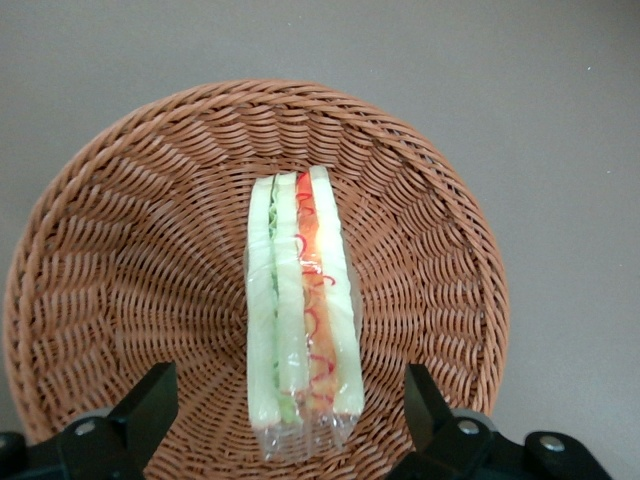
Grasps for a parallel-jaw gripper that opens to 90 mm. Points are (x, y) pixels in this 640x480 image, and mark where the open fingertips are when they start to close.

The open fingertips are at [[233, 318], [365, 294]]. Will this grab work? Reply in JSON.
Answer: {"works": true}

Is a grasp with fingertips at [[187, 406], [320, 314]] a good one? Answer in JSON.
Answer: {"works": false, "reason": "slips"}

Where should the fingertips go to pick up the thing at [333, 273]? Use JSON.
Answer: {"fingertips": [[234, 332], [367, 316]]}

